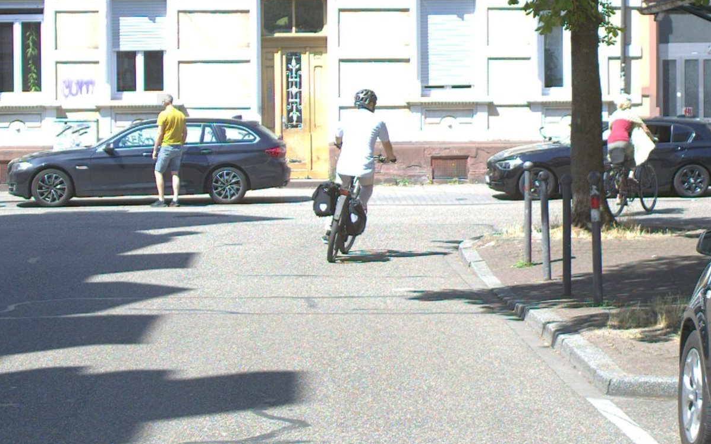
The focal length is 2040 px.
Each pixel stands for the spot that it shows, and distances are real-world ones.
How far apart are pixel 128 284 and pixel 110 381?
273 inches

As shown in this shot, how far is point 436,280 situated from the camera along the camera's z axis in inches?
756

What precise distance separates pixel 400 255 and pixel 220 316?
21.2 feet

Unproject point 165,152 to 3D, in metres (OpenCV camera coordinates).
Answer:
(-3.22, -1.18, 34.53)

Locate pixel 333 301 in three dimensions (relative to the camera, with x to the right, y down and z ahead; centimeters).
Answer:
(-18, 67, 1742)

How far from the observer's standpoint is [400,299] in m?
17.8

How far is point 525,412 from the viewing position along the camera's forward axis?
1121 cm

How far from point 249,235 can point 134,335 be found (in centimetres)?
1075

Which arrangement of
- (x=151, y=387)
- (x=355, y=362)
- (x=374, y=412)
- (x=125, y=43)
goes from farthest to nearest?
(x=125, y=43) → (x=355, y=362) → (x=151, y=387) → (x=374, y=412)

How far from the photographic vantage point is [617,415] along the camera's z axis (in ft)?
36.5

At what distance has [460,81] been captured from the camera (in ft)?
131

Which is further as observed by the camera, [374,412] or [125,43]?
[125,43]

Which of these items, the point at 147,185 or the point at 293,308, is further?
the point at 147,185

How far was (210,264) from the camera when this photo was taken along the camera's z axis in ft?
69.6

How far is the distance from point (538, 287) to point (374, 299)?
1639 mm

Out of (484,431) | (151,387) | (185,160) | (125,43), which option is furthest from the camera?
(125,43)

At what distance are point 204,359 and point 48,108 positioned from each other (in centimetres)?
2679

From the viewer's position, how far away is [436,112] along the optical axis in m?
39.6

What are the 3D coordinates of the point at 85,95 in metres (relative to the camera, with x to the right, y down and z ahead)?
(-5.23, -2.43, 39.44)

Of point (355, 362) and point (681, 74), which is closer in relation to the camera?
point (355, 362)

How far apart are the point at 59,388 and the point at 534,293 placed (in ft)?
22.9

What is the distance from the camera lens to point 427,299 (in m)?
17.7

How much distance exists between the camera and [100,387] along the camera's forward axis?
39.4ft
